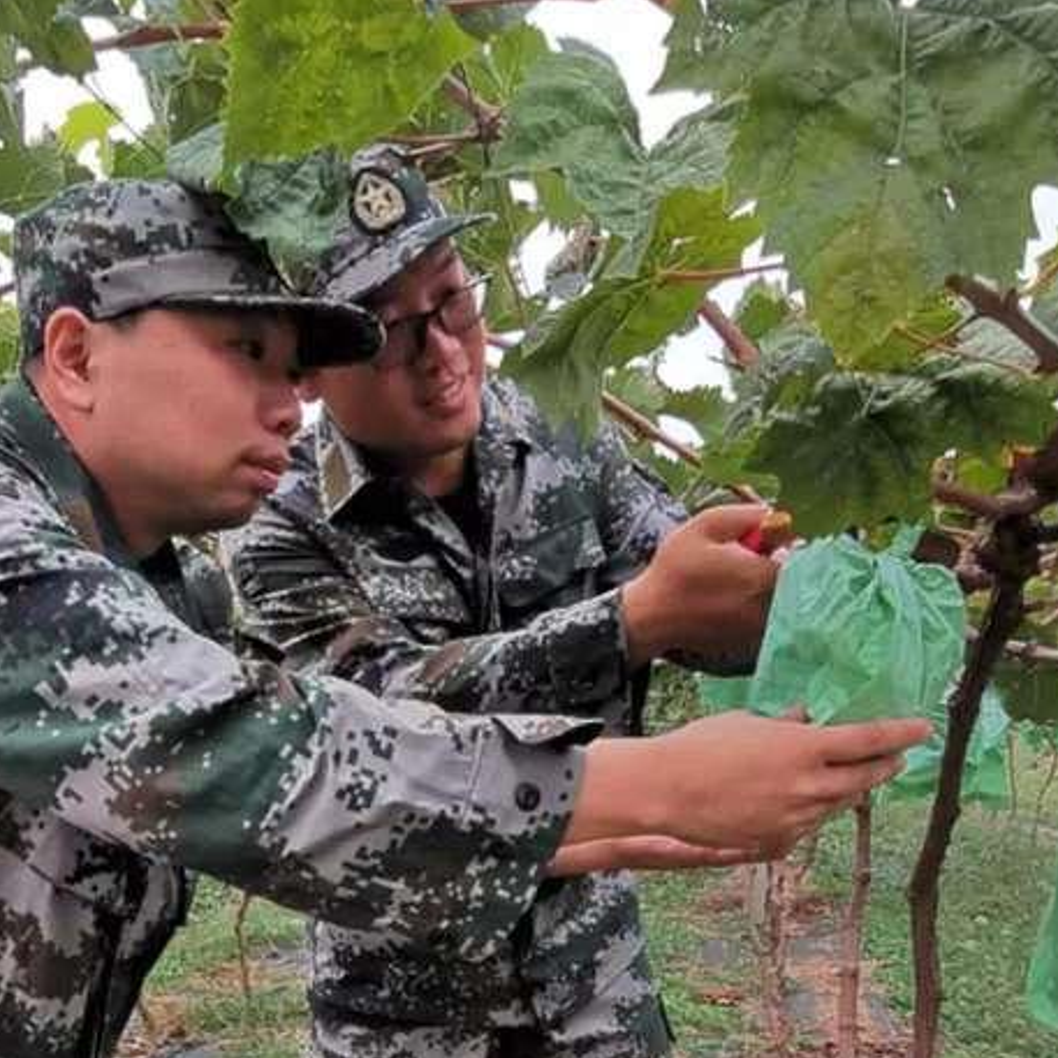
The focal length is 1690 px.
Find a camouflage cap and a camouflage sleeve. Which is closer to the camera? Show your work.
Camouflage cap: at (163, 267), depth ≈ 131.6 cm
Camouflage sleeve: at (153, 709), depth ≈ 111.7 cm
Compare the depths: 111.7 < 131.6
Closer: camouflage sleeve
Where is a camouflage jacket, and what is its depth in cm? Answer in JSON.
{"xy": [466, 654], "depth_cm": 164.2}
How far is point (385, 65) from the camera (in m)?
0.949
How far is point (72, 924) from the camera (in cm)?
136.6
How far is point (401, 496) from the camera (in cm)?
179.7
